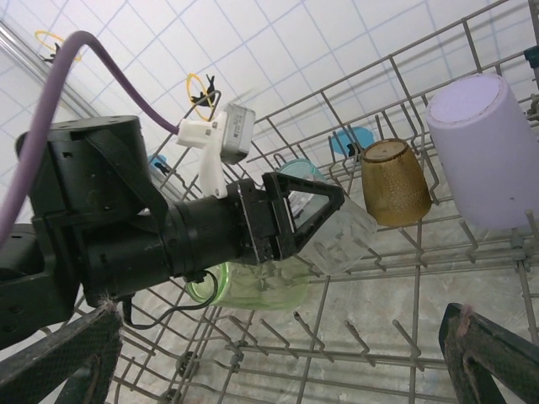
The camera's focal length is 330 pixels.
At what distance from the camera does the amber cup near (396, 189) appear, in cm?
Approximately 34.7 cm.

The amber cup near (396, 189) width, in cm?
It measures about 6.4 cm.

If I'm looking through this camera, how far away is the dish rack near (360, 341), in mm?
The depth is 339 mm.

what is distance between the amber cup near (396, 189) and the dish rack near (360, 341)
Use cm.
Close to 16.2 cm.

